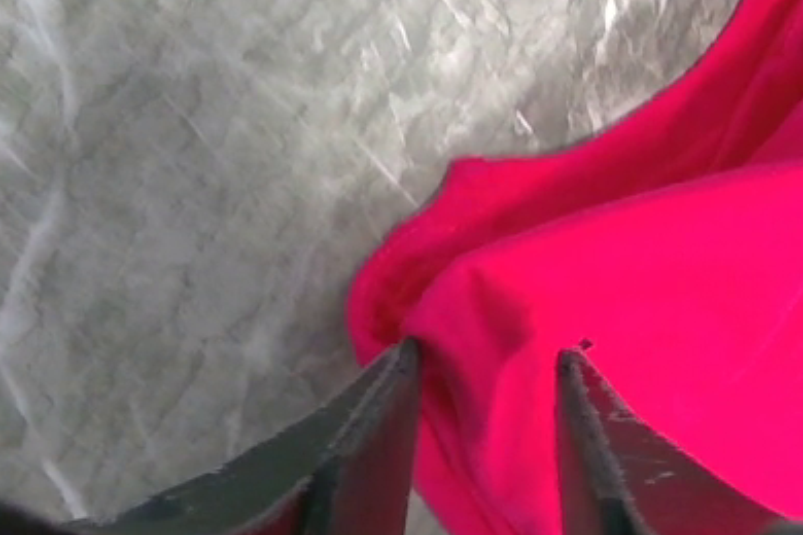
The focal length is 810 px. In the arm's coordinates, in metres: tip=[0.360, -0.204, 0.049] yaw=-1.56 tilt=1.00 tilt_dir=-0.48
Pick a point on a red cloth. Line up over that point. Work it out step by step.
Red cloth: at (760, 256)
Where the gripper would land: (451, 358)
Offset right in the image ≈ 0.063 m
Offset up in the image ≈ 0.020 m
Image right, in the arm's axes = (cos(yaw), sin(yaw)) = (cos(-1.56), sin(-1.56)) = (0.011, -1.000)
Image up, in the arm's axes = (-sin(yaw), cos(yaw)) = (1.000, 0.011)
Move = offset right × image right + offset up × image up = 0.063 × (0.011, -1.000) + 0.020 × (1.000, 0.011) = (0.021, -0.063) m
New position = tip + move = (0.360, -0.204) + (0.021, -0.063) = (0.381, -0.267) m
Length of the move = √(0.021² + (-0.063)²) = 0.066 m
Lined up already (within 0.02 m)? 0.066 ≥ 0.02, so no
